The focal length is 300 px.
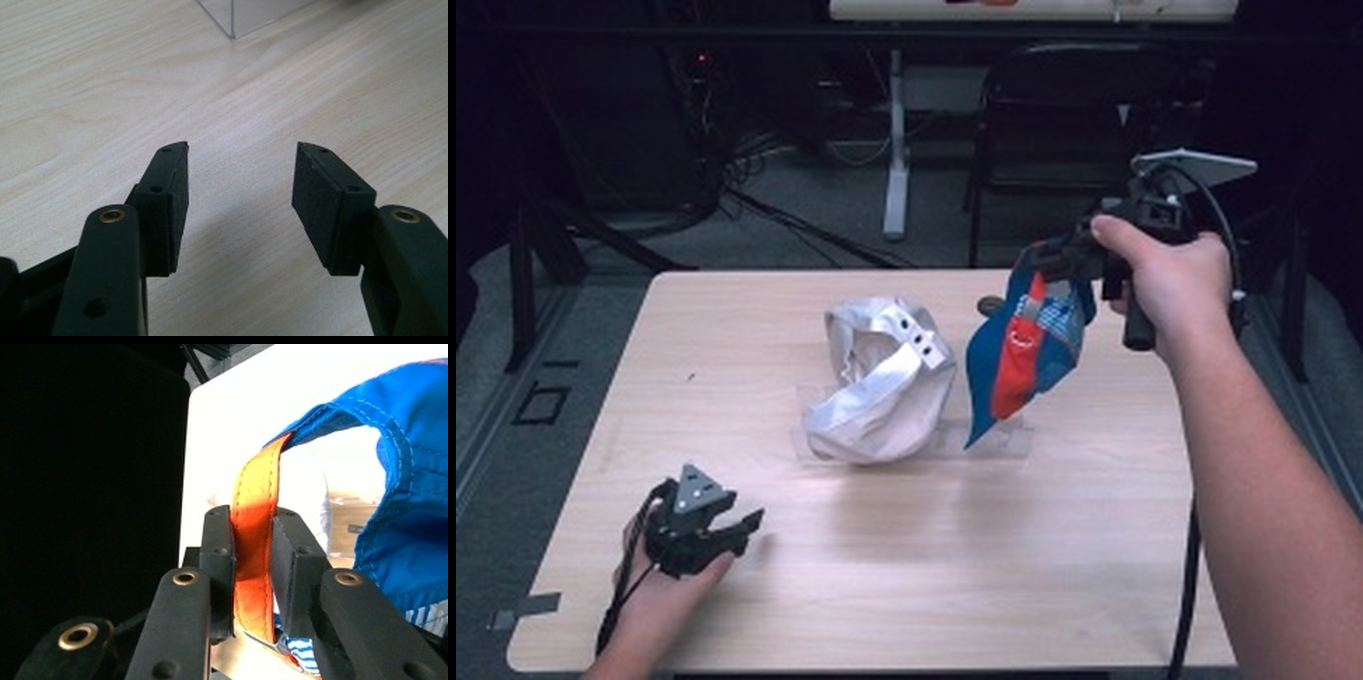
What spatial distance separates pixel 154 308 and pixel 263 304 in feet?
0.134

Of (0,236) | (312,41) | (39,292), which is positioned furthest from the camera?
(312,41)

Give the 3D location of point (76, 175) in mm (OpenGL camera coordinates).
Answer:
(-68, -4, -138)

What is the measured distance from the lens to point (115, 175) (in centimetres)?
13.8

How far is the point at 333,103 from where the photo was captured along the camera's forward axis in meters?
0.152

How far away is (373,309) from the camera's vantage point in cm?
7.2

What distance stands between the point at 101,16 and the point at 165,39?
4.7cm

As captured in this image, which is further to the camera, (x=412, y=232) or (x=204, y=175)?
(x=204, y=175)

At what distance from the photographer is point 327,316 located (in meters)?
0.111

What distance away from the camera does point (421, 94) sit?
0.505 ft

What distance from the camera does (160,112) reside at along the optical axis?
0.499ft

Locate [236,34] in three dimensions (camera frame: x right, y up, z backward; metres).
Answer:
(0.007, 0.075, -0.171)

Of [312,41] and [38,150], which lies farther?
[312,41]

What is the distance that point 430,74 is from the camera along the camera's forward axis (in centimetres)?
15.9

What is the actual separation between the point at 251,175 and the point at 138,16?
4.90 inches

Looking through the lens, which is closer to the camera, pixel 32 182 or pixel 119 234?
pixel 119 234

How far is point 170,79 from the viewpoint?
16.1 centimetres

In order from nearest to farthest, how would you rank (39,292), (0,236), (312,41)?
1. (39,292)
2. (0,236)
3. (312,41)

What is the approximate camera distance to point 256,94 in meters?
0.156

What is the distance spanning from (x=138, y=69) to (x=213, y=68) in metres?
0.041

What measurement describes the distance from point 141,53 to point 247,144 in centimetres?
8.2

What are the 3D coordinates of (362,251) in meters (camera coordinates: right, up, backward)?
(0.036, -0.022, -0.080)

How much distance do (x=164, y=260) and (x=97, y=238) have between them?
0.070ft
